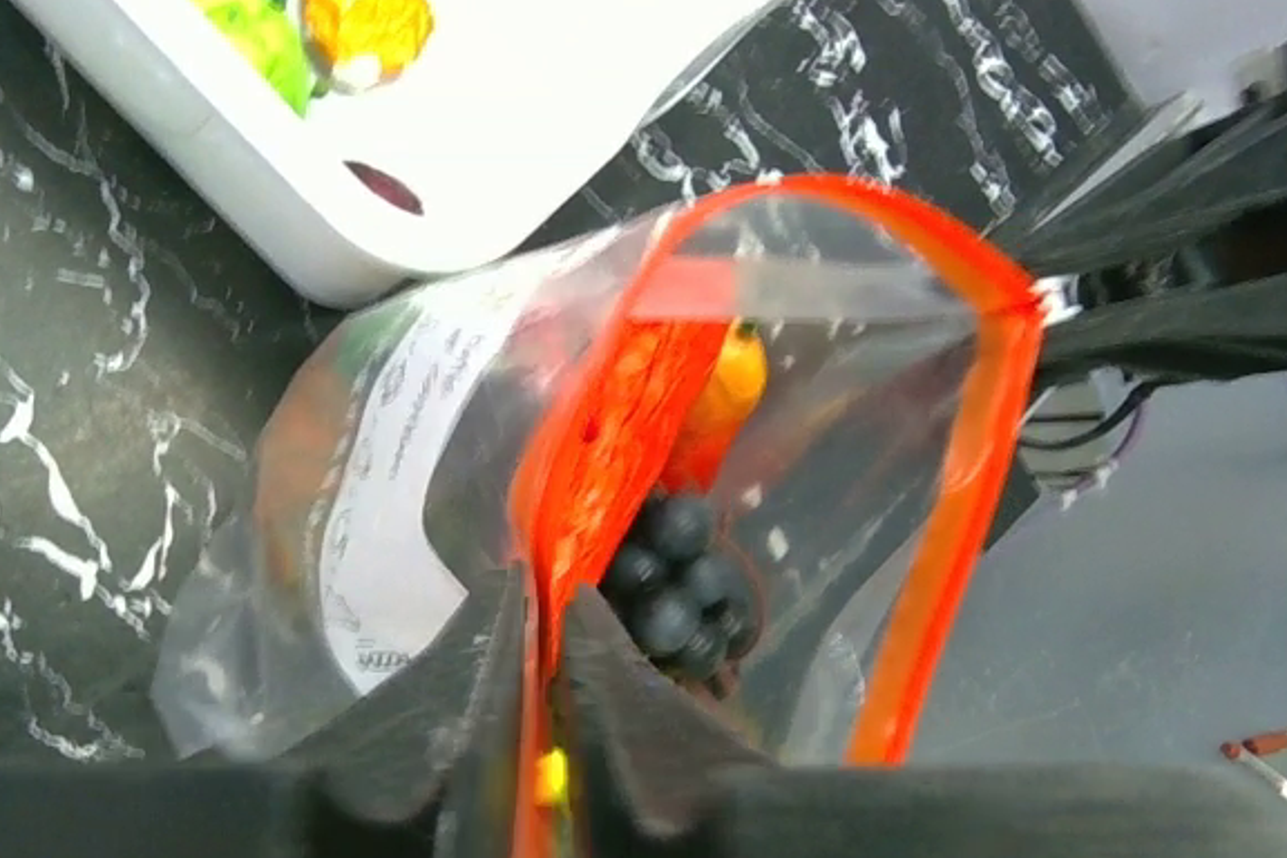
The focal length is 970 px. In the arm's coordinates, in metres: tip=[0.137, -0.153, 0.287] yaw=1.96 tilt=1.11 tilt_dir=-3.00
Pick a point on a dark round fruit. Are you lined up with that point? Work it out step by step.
Dark round fruit: at (637, 573)
Going straight down, the gripper lands at: (251, 624)
Gap right in the image: about 0.066 m
Gap up in the image: about 0.011 m
Image right, in the arm's axes = (cos(yaw), sin(yaw)) = (cos(1.96), sin(1.96)) = (-0.379, 0.925)
Image up, in the arm's axes = (-sin(yaw), cos(yaw)) = (-0.925, -0.379)
Move = gap right * image right + gap up * image up = 0.066 * (-0.379, 0.925) + 0.011 * (-0.925, -0.379) = (-0.035, 0.057) m
New position = tip + move = (0.137, -0.153) + (-0.035, 0.057) = (0.102, -0.096) m
Distance to move = sqrt((-0.035)^2 + 0.057^2) = 0.067 m
Lined up (within 0.02 m)? 0.067 >= 0.02, so no
